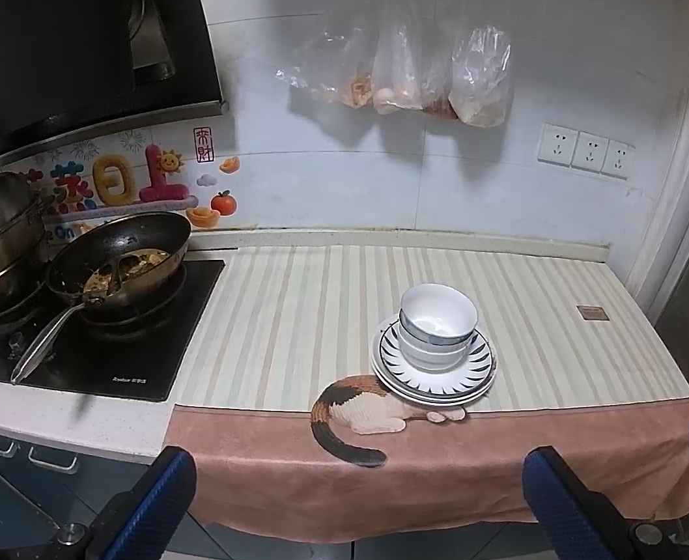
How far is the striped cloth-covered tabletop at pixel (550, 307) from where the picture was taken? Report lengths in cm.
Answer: approximately 77.5cm
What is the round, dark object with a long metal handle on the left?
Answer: It is a frying pan or wok.
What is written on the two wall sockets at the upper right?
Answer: There are three sockets, with no readable writing.
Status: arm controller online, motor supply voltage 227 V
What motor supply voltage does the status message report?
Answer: 227 V
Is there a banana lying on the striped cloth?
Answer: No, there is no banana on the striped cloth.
